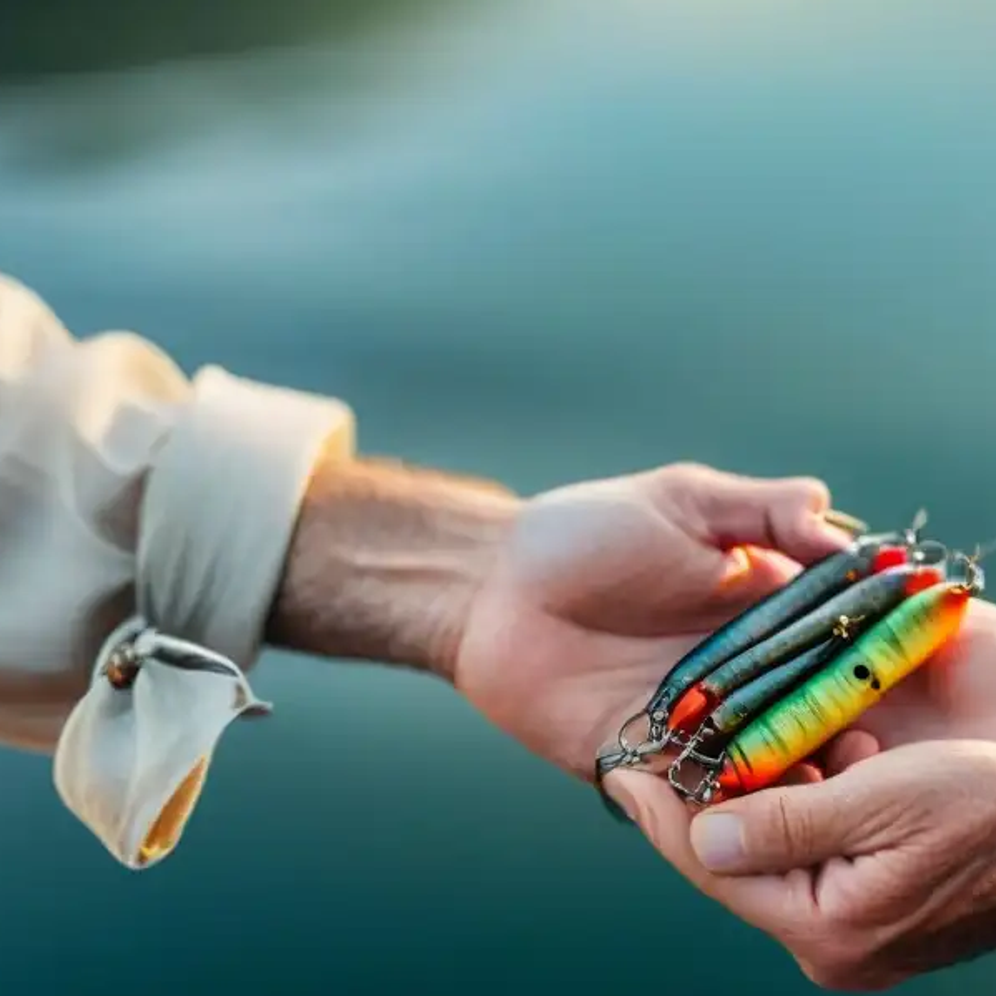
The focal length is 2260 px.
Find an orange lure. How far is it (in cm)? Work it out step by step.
Location: (845, 689)
Edges: (719, 792), (971, 584)
Size in pixels = sqrt((971 - 719)^2 + (792 - 584)^2) = 327 px
True size ≈ 7.9 cm
Depth = focal length * true size / size in pixels = 2260 * 7.9 / 327 = 54.6 cm
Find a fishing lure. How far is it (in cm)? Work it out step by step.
Location: (769, 621)
Edges: (619, 737), (925, 512)
Size in pixels = sqrt((925 - 619)^2 + (737 - 512)^2) = 380 px
True size ≈ 9.6 cm
Depth = focal length * true size / size in pixels = 2260 * 9.6 / 380 = 57.1 cm
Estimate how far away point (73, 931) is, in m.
0.80
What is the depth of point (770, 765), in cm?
54.3
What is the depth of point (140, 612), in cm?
58.3
